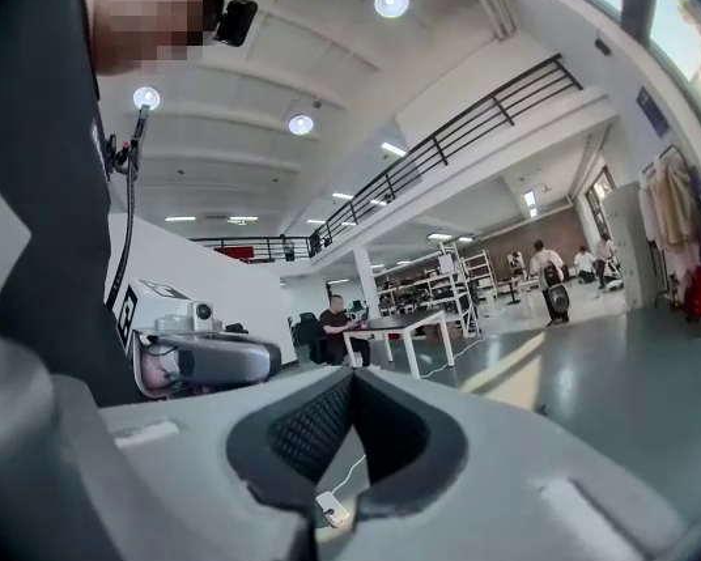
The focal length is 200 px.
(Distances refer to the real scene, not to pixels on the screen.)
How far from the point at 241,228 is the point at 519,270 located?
35.507 feet

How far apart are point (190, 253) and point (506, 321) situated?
21.985ft

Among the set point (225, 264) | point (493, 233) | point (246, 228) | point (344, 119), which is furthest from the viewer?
point (246, 228)

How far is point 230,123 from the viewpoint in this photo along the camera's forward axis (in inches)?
147.99

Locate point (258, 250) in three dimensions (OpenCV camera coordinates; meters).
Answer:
(-3.000, -0.951, 6.034)

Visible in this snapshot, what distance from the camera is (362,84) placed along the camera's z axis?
3.531 m

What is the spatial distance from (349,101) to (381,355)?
20.004 ft

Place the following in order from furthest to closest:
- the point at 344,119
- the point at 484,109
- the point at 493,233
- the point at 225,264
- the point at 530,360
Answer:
the point at 493,233 → the point at 344,119 → the point at 225,264 → the point at 484,109 → the point at 530,360

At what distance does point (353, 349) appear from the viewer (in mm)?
2788

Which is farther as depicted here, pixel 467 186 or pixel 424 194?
pixel 424 194

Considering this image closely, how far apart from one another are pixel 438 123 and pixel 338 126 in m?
2.896

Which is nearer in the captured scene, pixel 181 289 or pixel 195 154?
pixel 181 289

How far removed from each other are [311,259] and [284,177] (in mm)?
3127

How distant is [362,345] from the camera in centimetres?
279.8

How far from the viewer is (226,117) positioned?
3.406 metres

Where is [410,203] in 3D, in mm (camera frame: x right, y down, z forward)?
(1096, -1416, 3373)

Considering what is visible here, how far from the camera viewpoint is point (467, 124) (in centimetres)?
245.4

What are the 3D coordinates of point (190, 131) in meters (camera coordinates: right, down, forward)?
(-4.169, -3.742, 3.441)

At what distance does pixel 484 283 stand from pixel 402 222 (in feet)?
16.402

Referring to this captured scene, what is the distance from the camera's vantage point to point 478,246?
6.595 meters

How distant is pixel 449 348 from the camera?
2.200 metres

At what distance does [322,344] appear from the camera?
269.6 cm

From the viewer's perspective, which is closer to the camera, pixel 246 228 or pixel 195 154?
pixel 195 154
